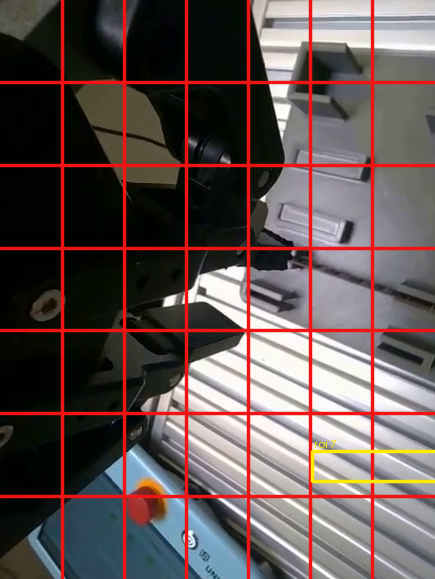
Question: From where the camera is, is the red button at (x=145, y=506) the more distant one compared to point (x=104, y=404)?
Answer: Yes.

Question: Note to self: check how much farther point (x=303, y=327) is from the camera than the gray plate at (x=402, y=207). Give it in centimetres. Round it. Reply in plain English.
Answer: The offset in depth of point (x=303, y=327) relative to the gray plate at (x=402, y=207) is 5cm.

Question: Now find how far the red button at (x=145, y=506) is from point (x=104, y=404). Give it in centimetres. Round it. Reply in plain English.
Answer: The distance separating point (x=104, y=404) and the red button at (x=145, y=506) is roughly 32cm.

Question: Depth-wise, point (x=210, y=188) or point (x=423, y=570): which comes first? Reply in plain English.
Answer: Looking at point (x=210, y=188) and point (x=423, y=570), the camera sits closer to point (x=210, y=188).

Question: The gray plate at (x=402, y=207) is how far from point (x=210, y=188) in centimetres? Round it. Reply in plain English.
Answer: The distance of point (x=210, y=188) from the gray plate at (x=402, y=207) is about 22cm.

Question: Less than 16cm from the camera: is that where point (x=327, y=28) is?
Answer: No.

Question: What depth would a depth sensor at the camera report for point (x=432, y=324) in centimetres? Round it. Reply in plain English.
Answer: Relative to the camera, point (x=432, y=324) sits at a depth of 27cm.

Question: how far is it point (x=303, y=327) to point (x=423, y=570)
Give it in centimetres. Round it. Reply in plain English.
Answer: The estimated distance from point (x=423, y=570) to point (x=303, y=327) is 19cm.

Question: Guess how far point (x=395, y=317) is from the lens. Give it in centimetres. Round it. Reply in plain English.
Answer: From the lens, point (x=395, y=317) is about 29cm away.

